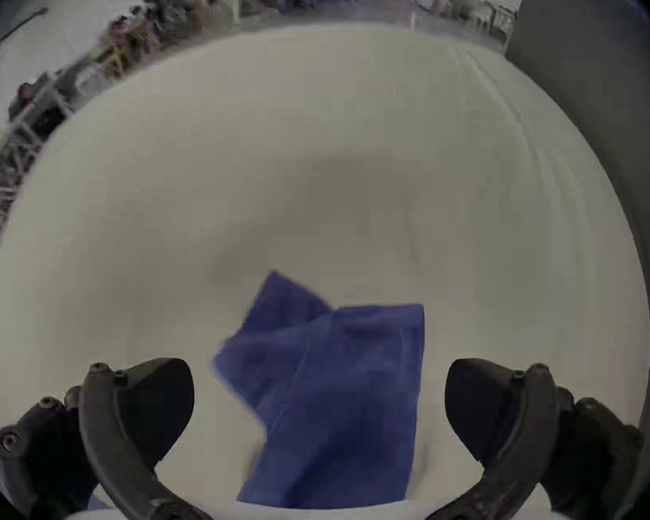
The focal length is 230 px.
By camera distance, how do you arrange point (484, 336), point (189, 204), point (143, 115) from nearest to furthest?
point (484, 336)
point (189, 204)
point (143, 115)

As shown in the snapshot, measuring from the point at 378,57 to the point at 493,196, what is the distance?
1.093 ft

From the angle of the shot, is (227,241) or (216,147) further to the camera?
(216,147)

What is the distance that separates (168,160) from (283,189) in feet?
0.52

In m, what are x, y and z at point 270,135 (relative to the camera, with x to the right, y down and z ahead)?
(-0.057, -0.131, 0.213)

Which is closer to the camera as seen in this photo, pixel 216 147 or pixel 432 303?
pixel 432 303

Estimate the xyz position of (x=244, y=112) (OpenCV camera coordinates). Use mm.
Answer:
(-100, -183, 233)

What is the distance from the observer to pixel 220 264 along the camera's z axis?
163mm

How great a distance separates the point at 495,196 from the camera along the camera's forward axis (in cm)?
18.5

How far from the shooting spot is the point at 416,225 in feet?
0.57

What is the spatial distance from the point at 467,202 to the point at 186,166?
0.29 m

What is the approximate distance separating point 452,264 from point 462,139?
168 mm

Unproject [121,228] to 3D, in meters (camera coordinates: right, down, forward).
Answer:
(-0.217, -0.031, 0.177)

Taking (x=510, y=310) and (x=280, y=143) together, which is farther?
(x=280, y=143)

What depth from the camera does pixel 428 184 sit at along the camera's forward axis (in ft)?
0.62

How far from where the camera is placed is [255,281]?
0.521 ft

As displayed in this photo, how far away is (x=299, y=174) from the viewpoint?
0.19 meters

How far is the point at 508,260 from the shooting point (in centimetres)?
16.2

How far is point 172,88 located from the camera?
0.28 m

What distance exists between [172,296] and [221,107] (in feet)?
0.83

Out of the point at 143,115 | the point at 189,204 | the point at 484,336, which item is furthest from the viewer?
the point at 143,115

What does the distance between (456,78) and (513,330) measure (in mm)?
420

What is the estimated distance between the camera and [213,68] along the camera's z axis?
30.1 centimetres
